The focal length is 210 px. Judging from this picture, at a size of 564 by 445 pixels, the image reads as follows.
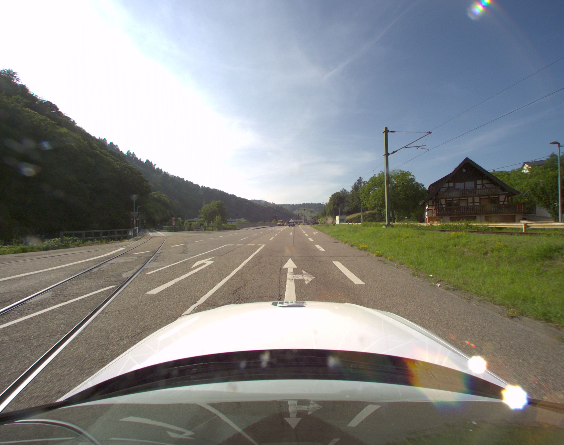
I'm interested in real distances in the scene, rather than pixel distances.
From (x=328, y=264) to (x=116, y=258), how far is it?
8067mm

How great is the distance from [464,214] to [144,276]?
3555 centimetres

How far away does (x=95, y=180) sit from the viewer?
2898 inches

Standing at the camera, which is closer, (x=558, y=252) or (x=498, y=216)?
(x=558, y=252)

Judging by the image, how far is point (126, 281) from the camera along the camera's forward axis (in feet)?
17.1

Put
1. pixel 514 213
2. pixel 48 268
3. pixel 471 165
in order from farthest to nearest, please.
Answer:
pixel 471 165
pixel 514 213
pixel 48 268

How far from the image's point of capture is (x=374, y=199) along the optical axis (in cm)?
4373

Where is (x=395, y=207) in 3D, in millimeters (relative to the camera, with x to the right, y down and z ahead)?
(23993, -3063, 46237)

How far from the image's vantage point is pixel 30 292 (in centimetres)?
423

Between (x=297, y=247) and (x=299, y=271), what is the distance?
19.2 ft

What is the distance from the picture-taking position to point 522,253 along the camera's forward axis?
209 inches

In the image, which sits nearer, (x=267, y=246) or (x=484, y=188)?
(x=267, y=246)

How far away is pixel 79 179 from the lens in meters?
70.1

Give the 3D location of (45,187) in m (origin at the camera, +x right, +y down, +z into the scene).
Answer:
(-65.67, -9.01, 57.64)

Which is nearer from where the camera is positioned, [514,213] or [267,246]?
[267,246]

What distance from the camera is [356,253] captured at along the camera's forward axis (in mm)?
9526

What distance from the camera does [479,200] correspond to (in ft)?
98.9

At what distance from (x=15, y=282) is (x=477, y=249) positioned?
12449 millimetres

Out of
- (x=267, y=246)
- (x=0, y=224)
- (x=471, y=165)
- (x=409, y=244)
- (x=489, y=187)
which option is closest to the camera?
(x=409, y=244)

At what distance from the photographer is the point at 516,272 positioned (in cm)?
467

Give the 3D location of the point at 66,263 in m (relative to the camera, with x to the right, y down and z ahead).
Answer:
(-7.54, 1.43, 7.24)

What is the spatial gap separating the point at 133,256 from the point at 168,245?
13.9ft

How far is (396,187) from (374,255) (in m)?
40.2
